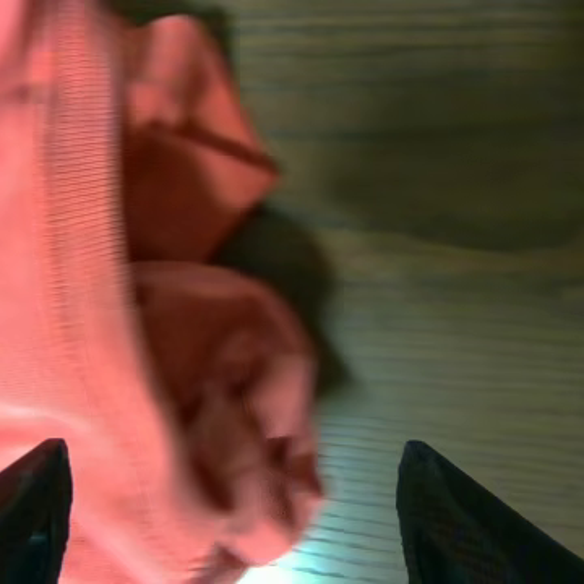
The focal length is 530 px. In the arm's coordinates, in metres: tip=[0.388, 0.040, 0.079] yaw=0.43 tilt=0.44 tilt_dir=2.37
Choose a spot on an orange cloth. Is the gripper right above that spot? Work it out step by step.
Orange cloth: at (51, 169)
Going straight down, the gripper lands at: (268, 406)
Error right in the picture ≈ -0.054 m
Error up in the picture ≈ 0.064 m
Picture right, in the arm's axes = (cos(yaw), sin(yaw)) = (cos(0.43), sin(0.43)) = (0.909, 0.417)
Picture up, in the arm's axes = (-sin(yaw), cos(yaw)) = (-0.417, 0.909)
Move = error right × picture right + error up × picture up = -0.054 × (0.909, 0.417) + 0.064 × (-0.417, 0.909) = (-0.076, 0.036) m
Goal = tip + move = (0.388, 0.040) + (-0.076, 0.036) = (0.312, 0.076) m
Length of the move = √((-0.076)² + 0.036²) = 0.084 m
Lined up (within 0.02 m)? 0.084 ≥ 0.02, so no
